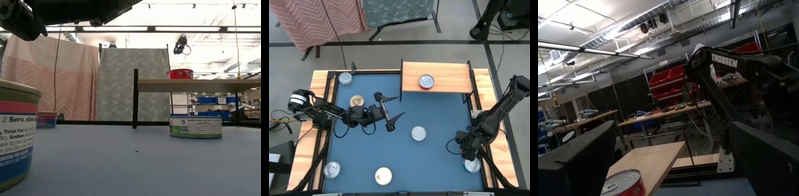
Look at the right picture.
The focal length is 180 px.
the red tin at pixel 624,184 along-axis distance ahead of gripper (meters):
0.150
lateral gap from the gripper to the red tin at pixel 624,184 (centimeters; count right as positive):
-7.9
